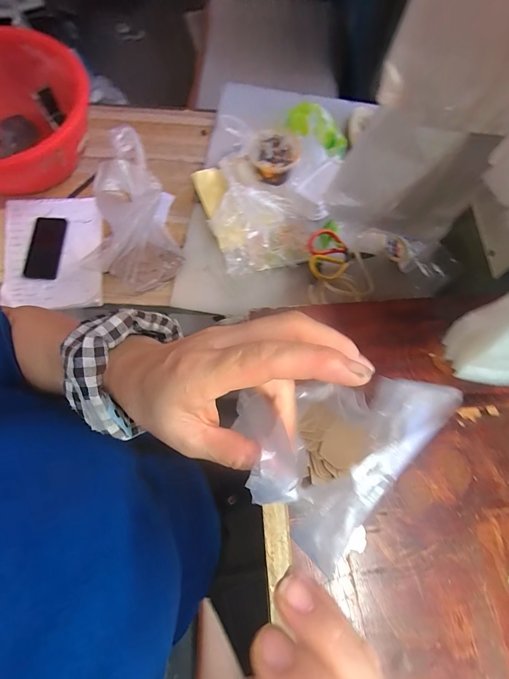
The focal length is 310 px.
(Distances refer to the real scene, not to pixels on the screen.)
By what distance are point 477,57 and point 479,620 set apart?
605 mm

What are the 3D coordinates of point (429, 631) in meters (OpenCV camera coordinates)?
(0.218, 0.366, 0.329)

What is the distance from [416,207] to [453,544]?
0.49m

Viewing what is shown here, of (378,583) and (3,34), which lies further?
(3,34)

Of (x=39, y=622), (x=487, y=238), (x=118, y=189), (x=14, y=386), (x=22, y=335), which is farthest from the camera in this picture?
(x=487, y=238)

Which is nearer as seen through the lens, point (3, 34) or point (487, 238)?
point (487, 238)

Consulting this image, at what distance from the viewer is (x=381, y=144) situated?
1.436 ft

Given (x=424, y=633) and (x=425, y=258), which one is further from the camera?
(x=425, y=258)

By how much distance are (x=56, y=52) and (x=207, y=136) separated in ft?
1.19

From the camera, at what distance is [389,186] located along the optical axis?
47.9 cm

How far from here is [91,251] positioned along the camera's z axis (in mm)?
741

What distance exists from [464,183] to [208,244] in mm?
526

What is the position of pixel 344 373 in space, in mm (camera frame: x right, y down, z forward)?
(36, 16, 122)

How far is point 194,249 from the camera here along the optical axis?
81.4 cm

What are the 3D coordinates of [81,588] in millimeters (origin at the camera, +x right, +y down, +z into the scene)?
(-107, 156, 172)

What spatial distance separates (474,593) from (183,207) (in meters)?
0.94

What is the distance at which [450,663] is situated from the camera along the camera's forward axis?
0.31 meters

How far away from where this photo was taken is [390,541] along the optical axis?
36.8cm

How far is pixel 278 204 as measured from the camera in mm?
747

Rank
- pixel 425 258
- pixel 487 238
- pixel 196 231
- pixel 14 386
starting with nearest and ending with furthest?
pixel 14 386
pixel 487 238
pixel 425 258
pixel 196 231

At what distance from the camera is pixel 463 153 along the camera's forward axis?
1.442 feet

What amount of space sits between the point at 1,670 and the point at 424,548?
437 mm

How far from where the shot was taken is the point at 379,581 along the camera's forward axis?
1.144 feet
